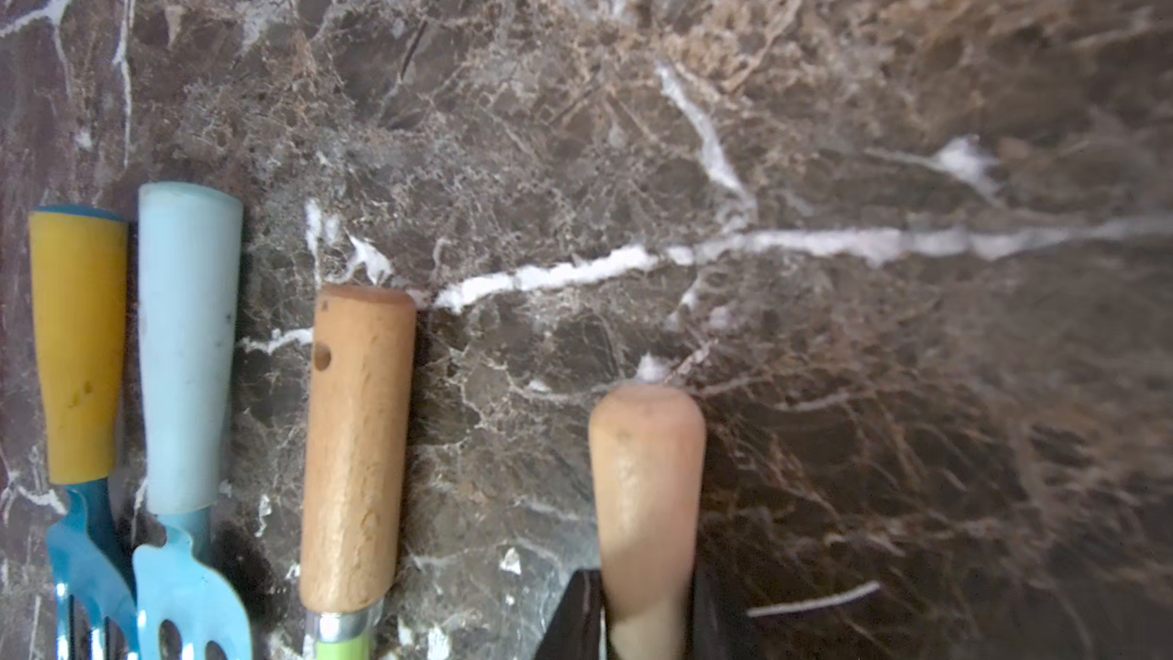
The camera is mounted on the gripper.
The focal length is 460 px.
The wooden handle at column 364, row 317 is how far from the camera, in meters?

0.112

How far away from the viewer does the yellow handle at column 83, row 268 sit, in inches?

7.0

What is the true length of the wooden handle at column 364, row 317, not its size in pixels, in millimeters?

79

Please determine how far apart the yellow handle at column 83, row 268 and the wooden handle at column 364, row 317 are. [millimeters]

162

